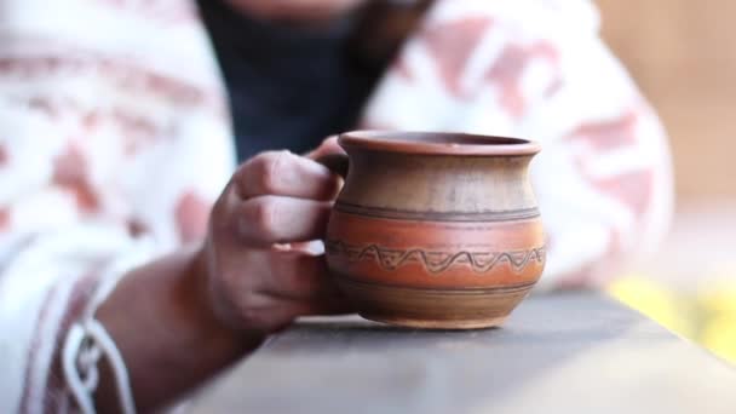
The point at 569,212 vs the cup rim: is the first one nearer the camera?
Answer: nope
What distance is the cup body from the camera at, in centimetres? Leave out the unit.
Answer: 68.7
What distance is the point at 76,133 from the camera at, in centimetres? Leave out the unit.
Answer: 110.3
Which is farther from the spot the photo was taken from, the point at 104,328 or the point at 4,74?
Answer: point at 4,74
